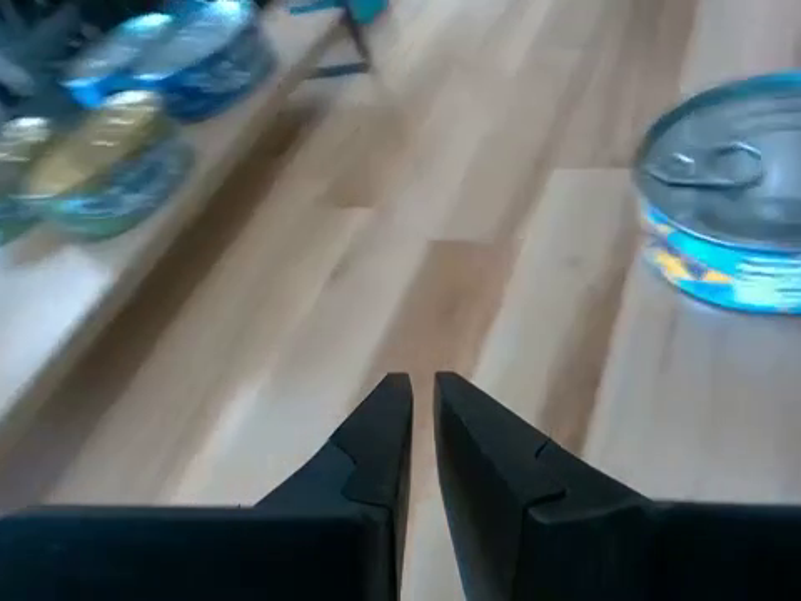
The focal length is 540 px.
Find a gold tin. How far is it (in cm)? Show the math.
Pixel: (104, 176)
Edge pixels: (52, 221), (170, 120)
Apparent size = sqrt((170 - 52)^2 + (221 - 120)^2) = 155 px
True size ≈ 7.8 cm
Distance = focal length * true size / apparent size = 540 * 7.8 / 155 = 27.2 cm
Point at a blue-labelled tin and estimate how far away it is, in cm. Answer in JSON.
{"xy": [97, 72], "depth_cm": 35.8}
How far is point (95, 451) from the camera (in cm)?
24.7
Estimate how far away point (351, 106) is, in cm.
36.3
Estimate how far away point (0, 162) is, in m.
0.316
